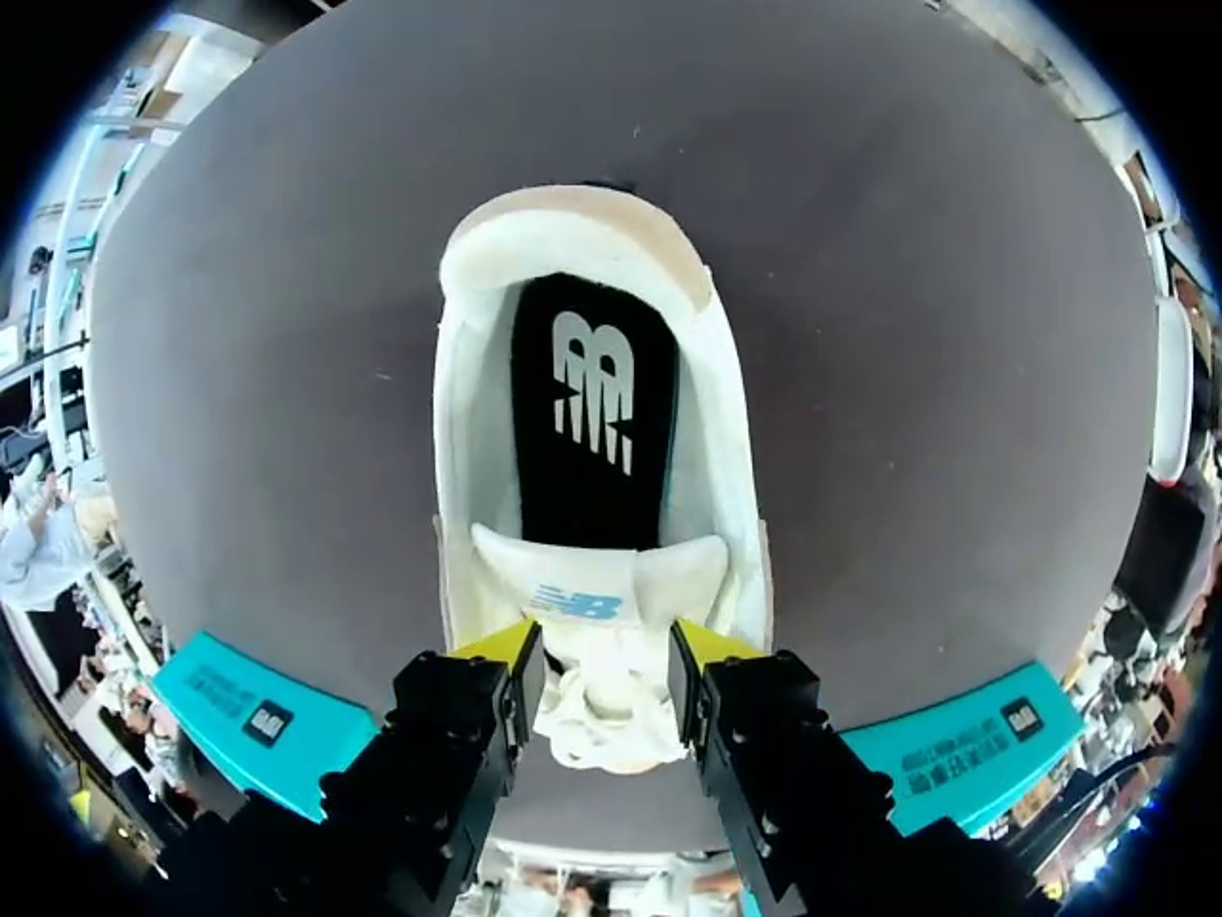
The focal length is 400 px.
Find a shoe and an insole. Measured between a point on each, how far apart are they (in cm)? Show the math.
Shoe: pixel (537, 377), depth ~ 14.0 cm
Insole: pixel (596, 354), depth ~ 13.6 cm
Offset in the image plane ~ 2.2 cm
Depth offset = 14.0 - 13.6 = 0.4 cm
Distance = sqrt(offset in the image plane**2 + depth offset**2) = sqrt(2.2**2 + 0.4**2) = 2.2 cm
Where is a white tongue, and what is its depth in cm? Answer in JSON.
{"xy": [537, 583], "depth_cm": 11.9}
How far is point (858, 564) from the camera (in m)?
0.201
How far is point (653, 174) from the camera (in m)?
0.148
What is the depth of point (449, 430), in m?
0.109
